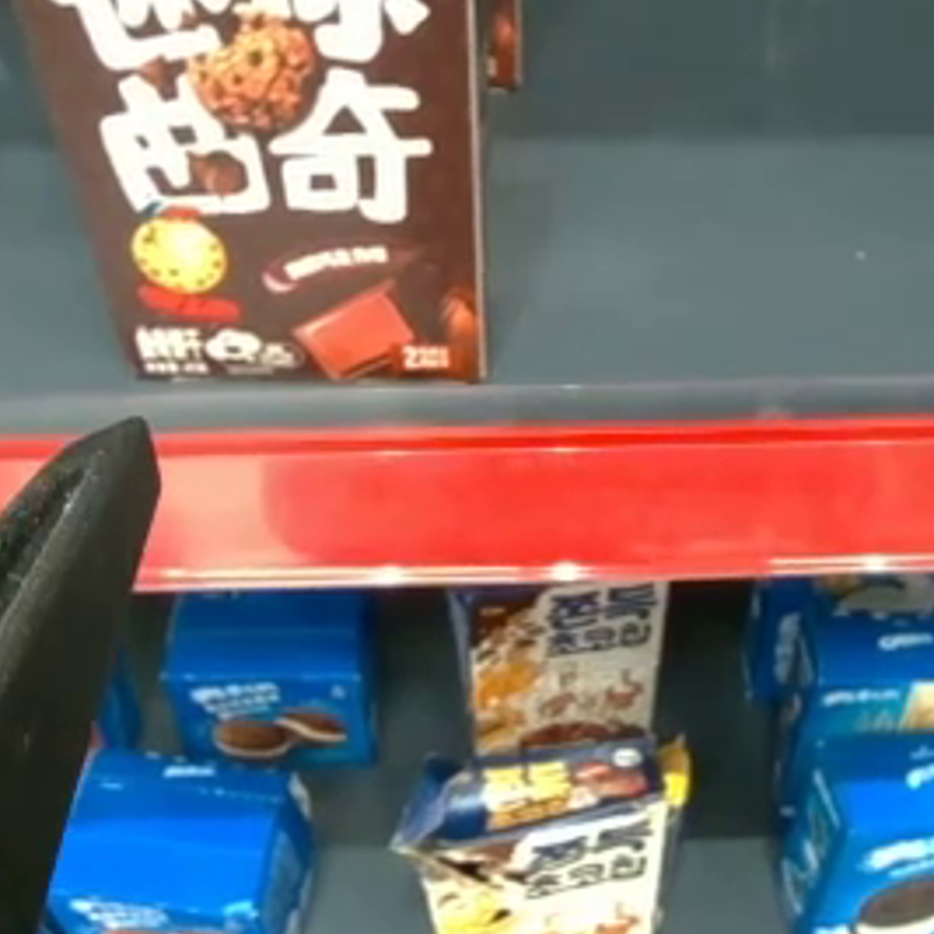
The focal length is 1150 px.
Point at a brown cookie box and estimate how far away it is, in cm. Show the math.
Position in the image: (285, 127)
Opposite edges: (57, 131), (477, 131)
Size in pixels = 477 - 57 = 420 px
True size ≈ 9.8 cm
Distance = focal length × true size / size in pixels = 1150 × 9.8 / 420 = 26.8 cm
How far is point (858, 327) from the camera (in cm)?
29.8
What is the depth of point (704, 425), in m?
0.285
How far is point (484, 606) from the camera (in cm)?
59.8
